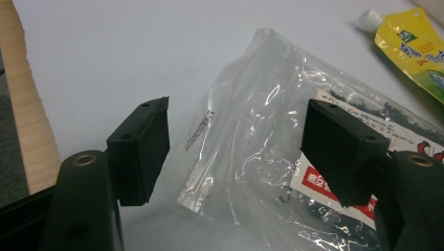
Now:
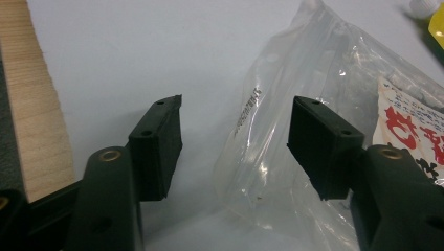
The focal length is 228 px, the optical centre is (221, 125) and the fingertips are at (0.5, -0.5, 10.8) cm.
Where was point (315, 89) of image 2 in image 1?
[259, 106]
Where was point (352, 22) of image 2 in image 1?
[299, 44]
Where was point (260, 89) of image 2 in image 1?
[213, 110]
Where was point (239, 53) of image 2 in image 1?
[195, 84]
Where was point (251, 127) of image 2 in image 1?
[204, 141]
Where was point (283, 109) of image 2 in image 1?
[229, 126]
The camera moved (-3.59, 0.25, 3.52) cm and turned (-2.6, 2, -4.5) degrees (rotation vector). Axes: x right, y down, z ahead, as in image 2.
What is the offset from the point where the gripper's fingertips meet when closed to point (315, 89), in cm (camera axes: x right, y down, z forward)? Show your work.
Same point in image 1: (259, 106)
Lens distortion: small
Corrected for the turn = (259, 106) rotated by (2.6, -2, 4.5) degrees = (253, 98)
Disparity in x = 253 - 315 = -62 px
Pixels from centre = 253 - 221 = 32 px
Depth = (focal length * move right - pixels from centre * move ahead) / disparity = (228 * (-3.59) - 32 * 3.52) / (-62) = (-818.52 - 112.64) / (-62) = -931.16 / (-62) = 15.0 cm
Right of the camera = (x - centre x) * depth / focal length = (315 - 221) * 15.0 / 228 = 6.2 cm
Down from the camera = (y - centre y) * depth / focal length = (89 - 125) * 15.0 / 228 = -2.4 cm
Offset = (right, down, depth) - fingertips = (6.2, -2.4, 15.0) - (0.5, -0.5, 10.8) = (5.7, -1.9, 4.2) cm
Between the fingers? no
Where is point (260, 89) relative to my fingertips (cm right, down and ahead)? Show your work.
Same point in image 1: (213, 110)
Lens distortion: small
Corrected for the turn = (213, 110) rotated by (2.6, -2, 4.5) degrees = (207, 99)
Disparity in x = 207 - 260 = -53 px
Pixels from centre = 207 - 221 = -14 px
Depth = (focal length * move right - pixels from centre * move ahead) / disparity = (228 * (-3.59) - (-14) * 3.52) / (-53) = (-818.52 - (-49.28)) / (-53) = -769.24 / (-53) = 14.5 cm
Right of the camera = (x - centre x) * depth / focal length = (260 - 221) * 14.5 / 228 = 2.5 cm
Down from the camera = (y - centre y) * depth / focal length = (89 - 125) * 14.5 / 228 = -2.3 cm
Offset = (right, down, depth) - fingertips = (2.5, -2.3, 14.5) - (0.5, -0.5, 10.8) = (2.0, -1.8, 3.7) cm
Between the fingers? no
